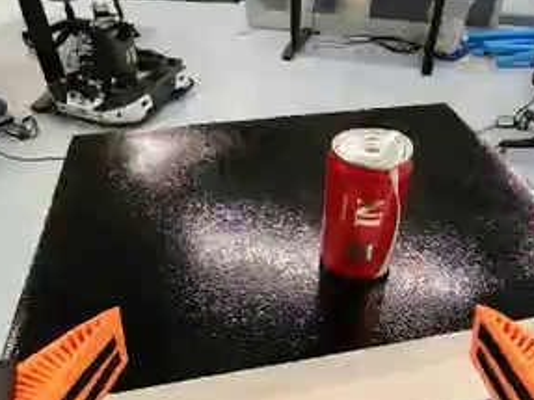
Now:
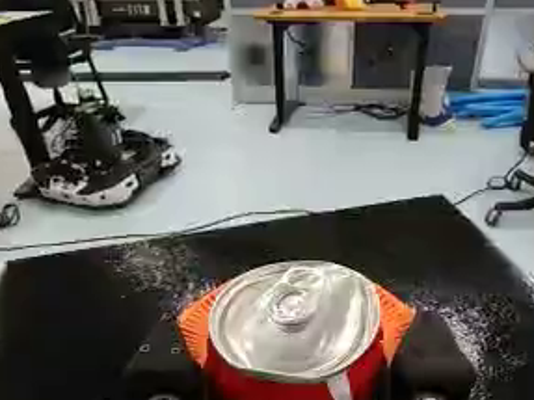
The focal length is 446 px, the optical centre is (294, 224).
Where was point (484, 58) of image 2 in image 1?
out of view
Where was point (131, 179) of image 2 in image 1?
[146, 98]
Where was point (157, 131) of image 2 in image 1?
[170, 52]
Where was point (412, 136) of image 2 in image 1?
[425, 71]
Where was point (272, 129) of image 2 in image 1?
[285, 57]
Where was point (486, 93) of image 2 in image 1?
[505, 30]
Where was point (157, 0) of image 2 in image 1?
out of view
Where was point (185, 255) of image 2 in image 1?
[223, 139]
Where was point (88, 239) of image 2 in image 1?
hidden
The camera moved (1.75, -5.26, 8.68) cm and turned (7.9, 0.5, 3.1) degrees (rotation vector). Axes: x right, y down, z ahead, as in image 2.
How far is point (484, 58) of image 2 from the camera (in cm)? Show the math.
Same point in image 1: out of view, so can't triangulate
Depth ≈ 296.8 cm
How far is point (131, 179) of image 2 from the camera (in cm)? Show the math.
Same point in image 1: (146, 98)
Lens distortion: small
Corrected for the turn = (146, 98) rotated by (-7.9, -0.5, -3.1) degrees = (141, 170)
Parallax in x = 141 - 131 = 10 px
Pixels from centre = 141 - 294 = -153 px
Depth = (focal length × move right - pixels from centre × move ahead) / parallax = (446 × 1.75 - (-153) × 8.68) / 10 = (780.5 - (-1328.04)) / 10 = 2108.54 / 10 = 210.9 cm
